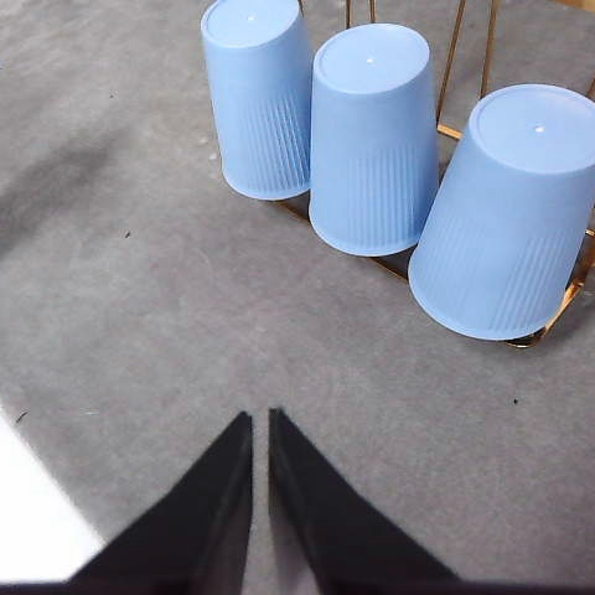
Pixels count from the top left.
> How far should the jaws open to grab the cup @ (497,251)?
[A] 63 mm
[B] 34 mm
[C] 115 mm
[A] 63 mm
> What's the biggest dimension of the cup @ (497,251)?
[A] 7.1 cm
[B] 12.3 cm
[B] 12.3 cm
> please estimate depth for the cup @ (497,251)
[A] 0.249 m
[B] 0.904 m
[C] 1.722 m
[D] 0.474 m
[A] 0.249 m
